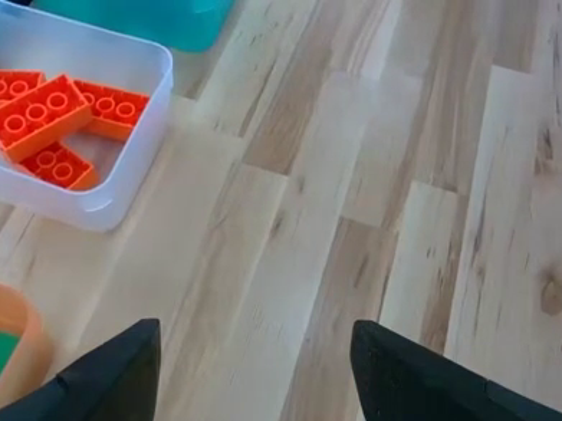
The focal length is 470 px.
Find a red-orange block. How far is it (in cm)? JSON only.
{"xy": [118, 105], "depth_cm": 33.6}
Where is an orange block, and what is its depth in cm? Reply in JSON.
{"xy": [48, 114], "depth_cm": 31.7}
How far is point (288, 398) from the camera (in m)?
0.281
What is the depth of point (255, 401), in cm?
28.0
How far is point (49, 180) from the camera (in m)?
0.323
